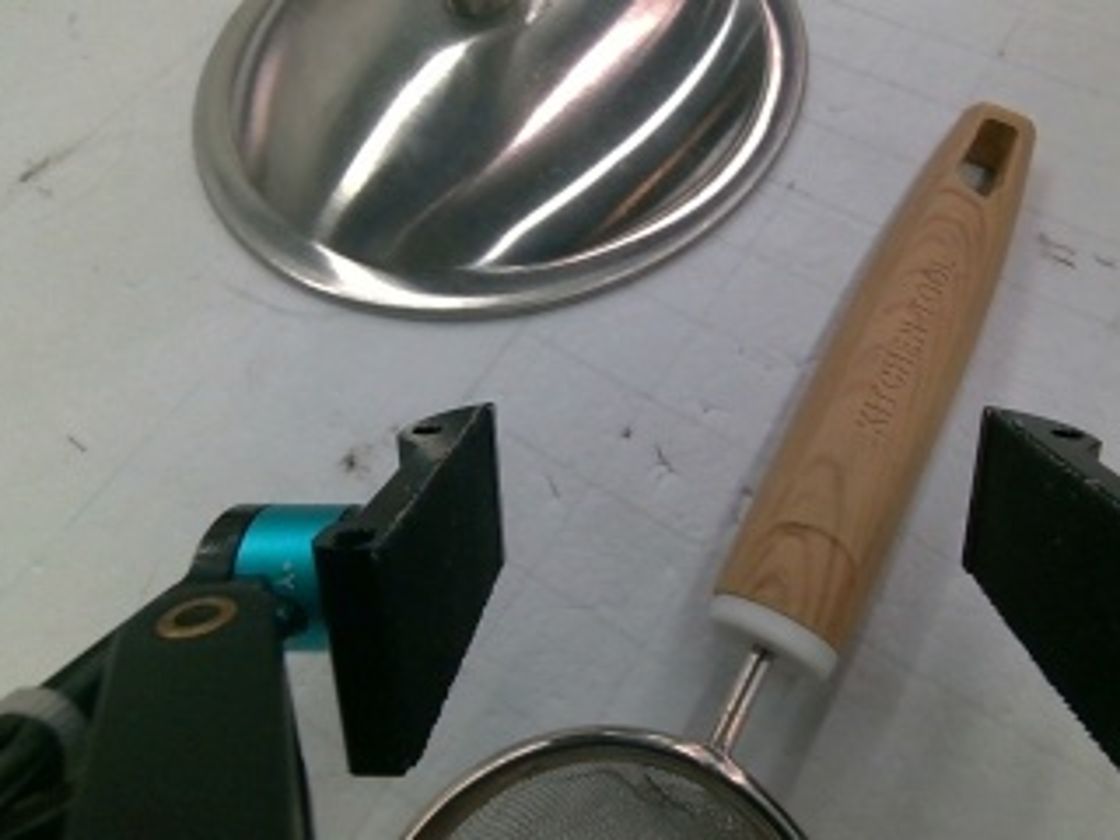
1. need width of the handle
I need it in centimeters.
2.2
2. From where this photo was taken, how far away is the strainer at pixel (586, 782)? I need it in centimeters.
11.2
